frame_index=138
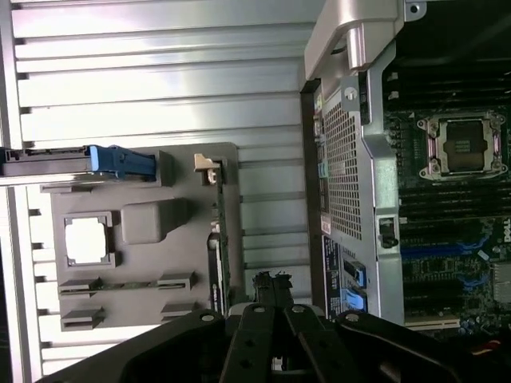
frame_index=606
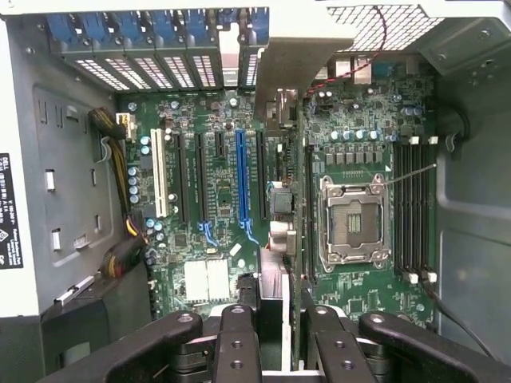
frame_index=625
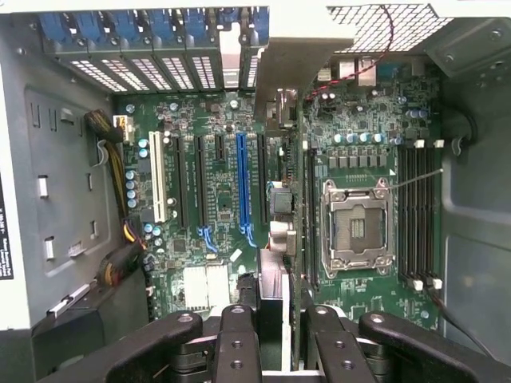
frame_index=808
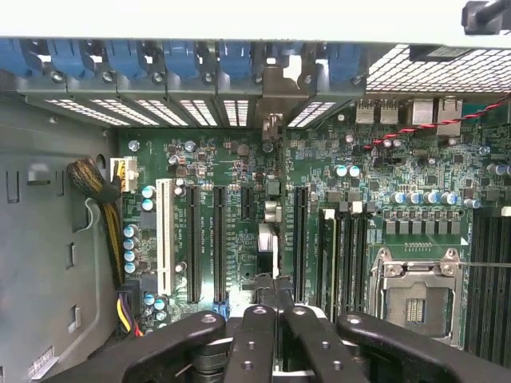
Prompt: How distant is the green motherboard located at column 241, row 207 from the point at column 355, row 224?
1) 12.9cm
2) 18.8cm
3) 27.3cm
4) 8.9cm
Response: 4

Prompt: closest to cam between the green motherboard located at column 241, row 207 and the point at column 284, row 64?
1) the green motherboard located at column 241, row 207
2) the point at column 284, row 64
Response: 2

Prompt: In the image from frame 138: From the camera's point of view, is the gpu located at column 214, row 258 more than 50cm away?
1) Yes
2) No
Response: 2

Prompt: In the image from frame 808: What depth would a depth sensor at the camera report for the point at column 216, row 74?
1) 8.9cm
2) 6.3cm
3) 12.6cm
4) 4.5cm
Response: 3

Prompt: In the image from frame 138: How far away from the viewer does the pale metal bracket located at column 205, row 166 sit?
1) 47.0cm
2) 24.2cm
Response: 2

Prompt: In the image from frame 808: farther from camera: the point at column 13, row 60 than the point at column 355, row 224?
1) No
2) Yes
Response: 1

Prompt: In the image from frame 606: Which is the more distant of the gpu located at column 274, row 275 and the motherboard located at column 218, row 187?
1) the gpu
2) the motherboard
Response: 2

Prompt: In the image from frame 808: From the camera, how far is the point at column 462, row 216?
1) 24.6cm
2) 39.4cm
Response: 1

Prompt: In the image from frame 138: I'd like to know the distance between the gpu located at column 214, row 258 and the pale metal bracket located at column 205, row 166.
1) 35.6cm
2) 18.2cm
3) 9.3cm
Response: 3

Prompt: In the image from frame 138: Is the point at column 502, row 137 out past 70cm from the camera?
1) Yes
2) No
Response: 2

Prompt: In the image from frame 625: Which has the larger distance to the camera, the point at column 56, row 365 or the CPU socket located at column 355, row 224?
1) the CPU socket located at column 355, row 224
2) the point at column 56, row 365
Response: 1

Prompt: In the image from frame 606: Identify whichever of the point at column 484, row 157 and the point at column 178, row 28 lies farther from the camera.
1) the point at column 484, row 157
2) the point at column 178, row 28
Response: 1

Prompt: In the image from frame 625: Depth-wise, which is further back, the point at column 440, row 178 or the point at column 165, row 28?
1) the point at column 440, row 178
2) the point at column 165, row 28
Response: 1

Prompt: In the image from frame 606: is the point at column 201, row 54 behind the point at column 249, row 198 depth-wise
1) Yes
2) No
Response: 2

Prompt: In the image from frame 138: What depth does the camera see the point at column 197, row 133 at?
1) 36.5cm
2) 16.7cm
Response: 1

